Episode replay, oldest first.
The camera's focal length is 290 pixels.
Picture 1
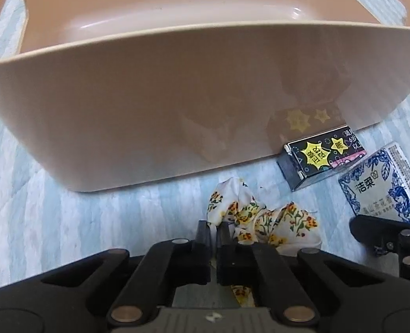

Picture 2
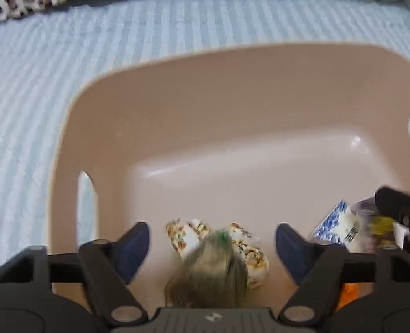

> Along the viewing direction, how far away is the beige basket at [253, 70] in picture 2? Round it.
0.22 m
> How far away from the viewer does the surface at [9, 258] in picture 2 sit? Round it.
0.22 m
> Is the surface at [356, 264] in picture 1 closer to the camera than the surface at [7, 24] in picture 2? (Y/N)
Y
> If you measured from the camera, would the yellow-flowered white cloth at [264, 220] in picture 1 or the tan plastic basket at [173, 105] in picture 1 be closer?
The tan plastic basket
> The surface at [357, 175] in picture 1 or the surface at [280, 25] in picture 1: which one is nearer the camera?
The surface at [280, 25] in picture 1
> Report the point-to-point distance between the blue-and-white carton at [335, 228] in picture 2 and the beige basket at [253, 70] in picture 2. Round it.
0.14 m
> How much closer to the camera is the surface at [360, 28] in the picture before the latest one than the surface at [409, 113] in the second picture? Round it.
0.14 m
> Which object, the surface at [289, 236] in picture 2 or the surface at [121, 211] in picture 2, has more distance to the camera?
The surface at [121, 211] in picture 2
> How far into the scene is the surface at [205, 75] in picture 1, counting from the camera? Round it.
0.09 m
